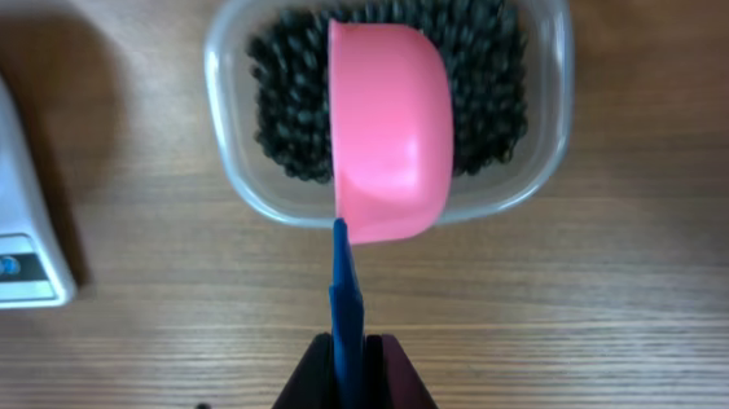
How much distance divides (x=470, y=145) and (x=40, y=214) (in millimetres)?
295

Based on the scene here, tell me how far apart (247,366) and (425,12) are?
27.9 cm

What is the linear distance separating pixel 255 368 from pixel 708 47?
360 millimetres

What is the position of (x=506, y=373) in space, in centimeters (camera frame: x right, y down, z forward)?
(10.2, 12.0, 30.1)

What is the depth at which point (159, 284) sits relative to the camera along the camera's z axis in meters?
0.314

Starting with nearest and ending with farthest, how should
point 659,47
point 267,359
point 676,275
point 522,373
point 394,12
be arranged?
point 394,12 < point 659,47 < point 676,275 < point 522,373 < point 267,359

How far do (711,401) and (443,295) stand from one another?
0.196m

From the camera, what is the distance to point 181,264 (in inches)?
12.08

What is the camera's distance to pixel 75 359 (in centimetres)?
34.5

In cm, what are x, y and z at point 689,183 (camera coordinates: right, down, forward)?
(19.4, -1.3, 25.0)

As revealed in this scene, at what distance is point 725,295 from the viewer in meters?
0.267

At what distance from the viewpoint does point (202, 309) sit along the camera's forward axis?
316mm

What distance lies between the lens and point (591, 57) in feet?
0.781

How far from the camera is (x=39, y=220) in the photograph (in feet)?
0.948

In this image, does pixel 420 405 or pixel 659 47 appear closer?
pixel 420 405

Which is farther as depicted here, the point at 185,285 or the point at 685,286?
the point at 185,285

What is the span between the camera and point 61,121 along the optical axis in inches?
11.27

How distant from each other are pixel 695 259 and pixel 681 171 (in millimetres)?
59

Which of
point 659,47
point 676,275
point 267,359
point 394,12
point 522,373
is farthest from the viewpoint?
point 267,359

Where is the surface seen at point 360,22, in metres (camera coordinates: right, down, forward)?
(-0.002, -0.089, 0.205)

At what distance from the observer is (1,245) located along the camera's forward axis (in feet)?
0.964

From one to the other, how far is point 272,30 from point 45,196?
22.7 centimetres

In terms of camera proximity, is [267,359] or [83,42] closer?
[83,42]
